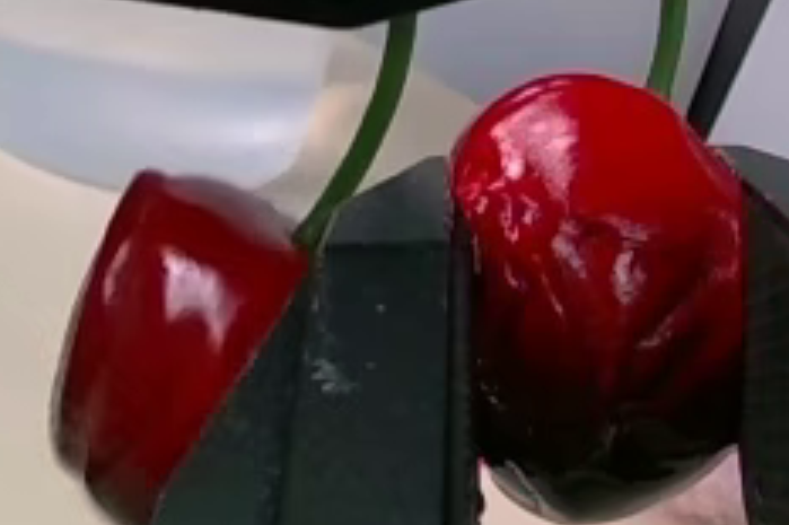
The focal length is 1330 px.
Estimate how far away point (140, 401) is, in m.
0.112
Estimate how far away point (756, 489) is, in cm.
8.6
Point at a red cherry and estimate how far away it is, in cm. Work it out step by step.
Location: (594, 204)
Edge pixels: (585, 76), (629, 511)
Size in pixels = √((629 - 585)² + (511 - 76)²) = 437 px
Real size ≈ 2.9 cm
Depth = focal length · real size / size in pixels = 1330 · 2.9 / 437 = 8.8 cm
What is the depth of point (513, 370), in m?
0.087
